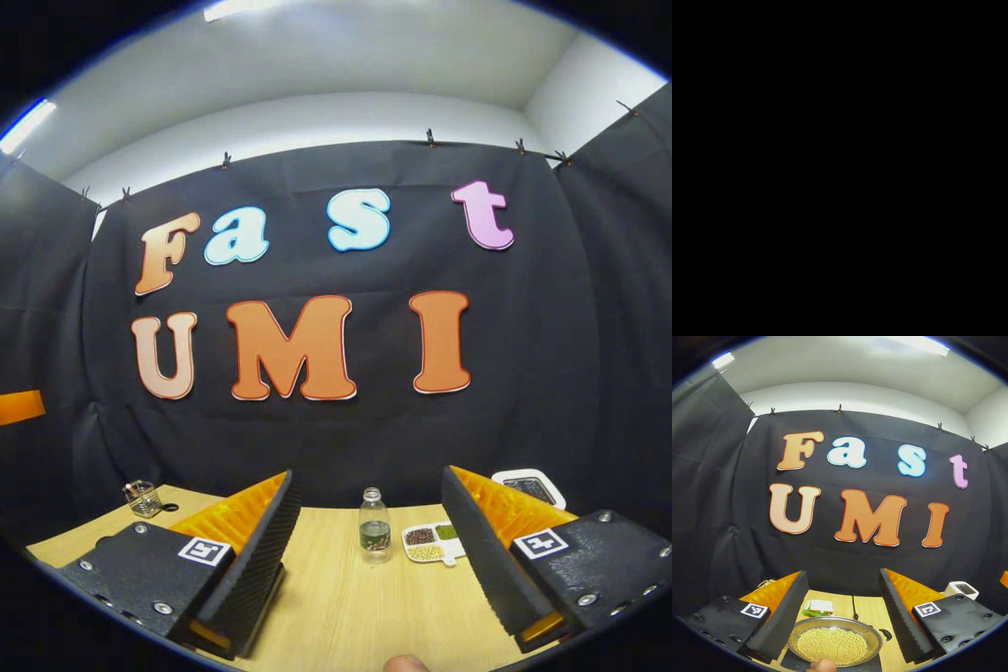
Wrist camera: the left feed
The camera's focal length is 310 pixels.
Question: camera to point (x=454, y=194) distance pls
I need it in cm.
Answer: 75.1 centimetres

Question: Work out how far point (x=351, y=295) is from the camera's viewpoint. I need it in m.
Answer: 0.747 metres

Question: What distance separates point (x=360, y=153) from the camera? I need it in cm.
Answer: 81.2 centimetres

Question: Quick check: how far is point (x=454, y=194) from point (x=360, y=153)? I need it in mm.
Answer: 349 millimetres

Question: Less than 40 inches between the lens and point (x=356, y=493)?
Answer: yes

